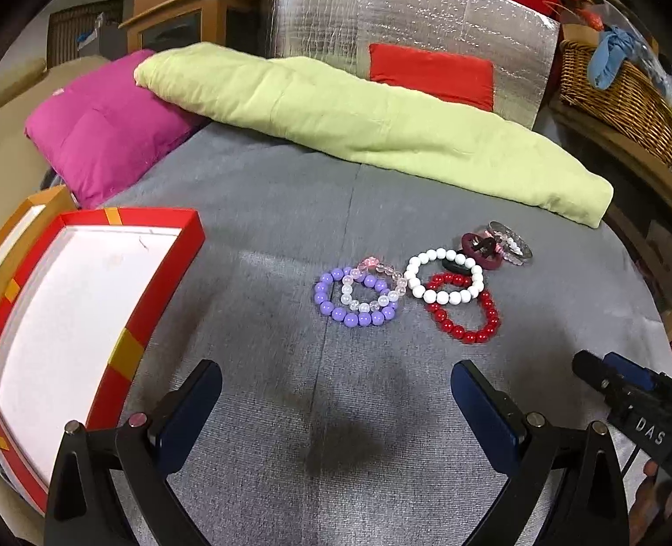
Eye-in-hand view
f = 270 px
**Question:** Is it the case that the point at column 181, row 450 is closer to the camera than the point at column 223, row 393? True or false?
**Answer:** true

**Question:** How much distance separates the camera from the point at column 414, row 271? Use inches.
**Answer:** roughly 8.2 inches

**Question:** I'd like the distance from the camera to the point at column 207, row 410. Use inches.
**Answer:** roughly 3.4 inches

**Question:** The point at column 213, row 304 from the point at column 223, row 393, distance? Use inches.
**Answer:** roughly 2.7 inches

